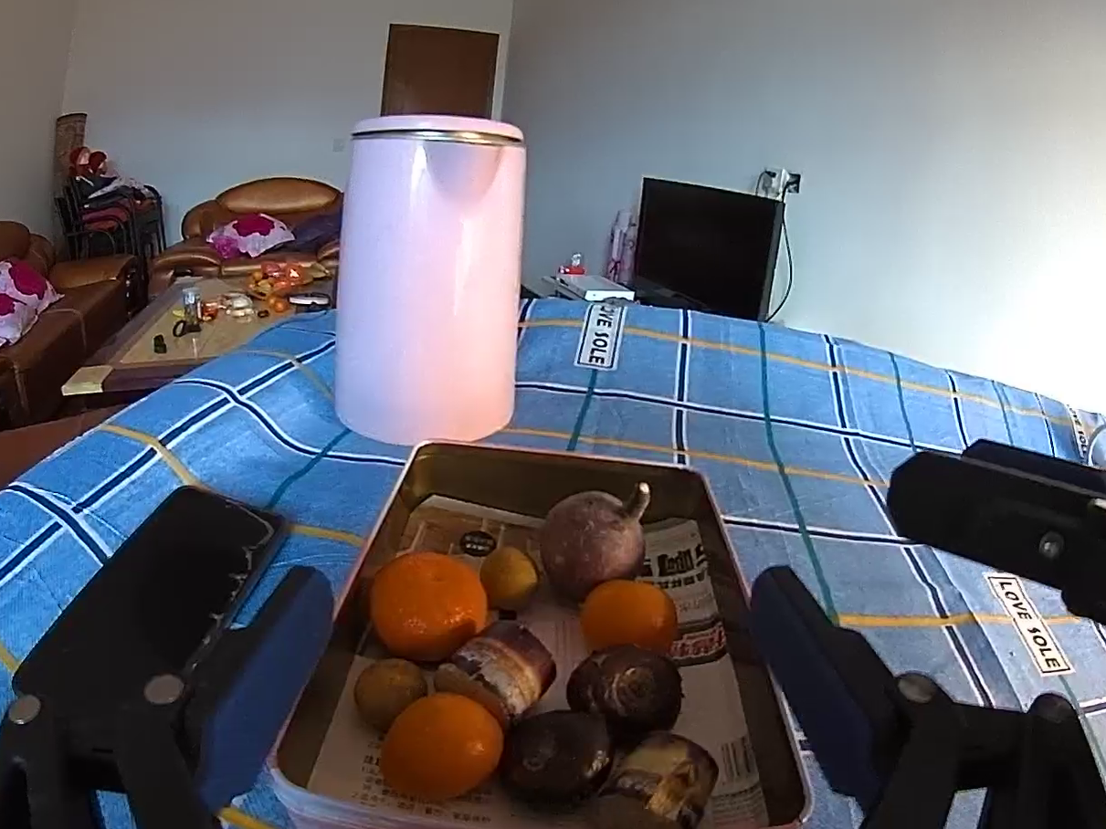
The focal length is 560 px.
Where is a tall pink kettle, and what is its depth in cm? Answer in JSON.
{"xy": [435, 187], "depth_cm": 30.6}
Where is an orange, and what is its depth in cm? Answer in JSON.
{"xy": [429, 603], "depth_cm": 19.5}
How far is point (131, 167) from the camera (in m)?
2.951
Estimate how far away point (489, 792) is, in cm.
15.5
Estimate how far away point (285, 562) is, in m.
0.245
